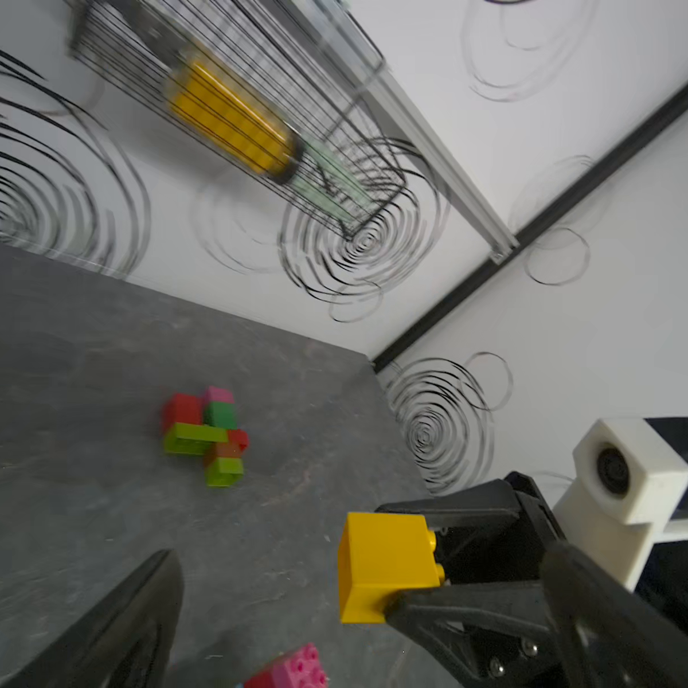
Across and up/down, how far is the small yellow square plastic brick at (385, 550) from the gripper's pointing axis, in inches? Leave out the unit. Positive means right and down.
0.5, 2.6
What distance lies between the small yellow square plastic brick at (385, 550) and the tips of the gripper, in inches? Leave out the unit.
3.4
